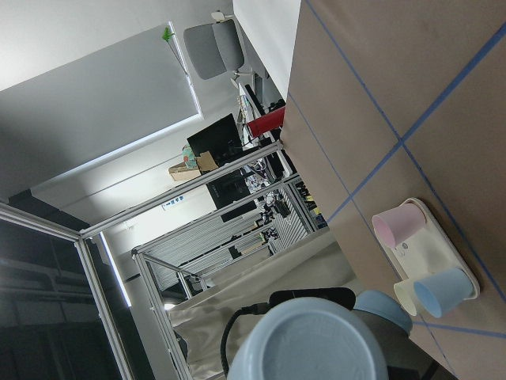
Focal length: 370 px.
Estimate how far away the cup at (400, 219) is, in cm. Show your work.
Physical size: about 10.4 cm
Edges: (377, 236), (419, 207)
Size in pixels = sqrt((419 - 377)^2 + (236 - 207)^2) = 51 px
Distance = focal length * physical size / size in pixels = 370 * 10.4 / 51 = 75.5 cm
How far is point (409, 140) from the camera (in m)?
0.675
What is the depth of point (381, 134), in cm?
75.8
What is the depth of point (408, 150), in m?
0.696
